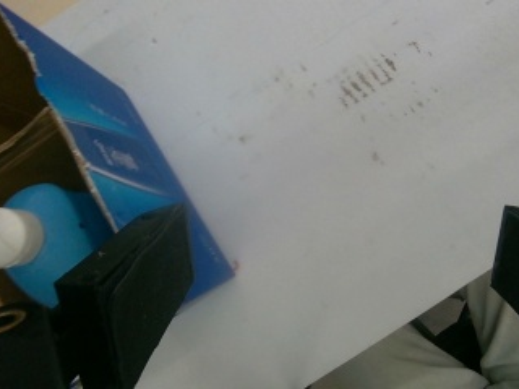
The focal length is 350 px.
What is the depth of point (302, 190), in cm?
37.6
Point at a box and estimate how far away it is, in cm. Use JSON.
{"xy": [54, 128], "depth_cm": 23.9}
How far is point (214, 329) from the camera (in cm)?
36.9
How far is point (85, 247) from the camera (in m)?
0.220
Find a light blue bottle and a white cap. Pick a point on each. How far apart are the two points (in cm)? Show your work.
Light blue bottle: at (67, 211), depth ≈ 21.9 cm
White cap: at (2, 230), depth ≈ 18.6 cm
Offset across the image ≈ 1.5 cm
Depth offset = 21.9 - 18.6 = 3.3 cm
Straight-line distance = √(offset across the image² + depth offset²) = √(1.5² + 3.3²) = 3.6 cm
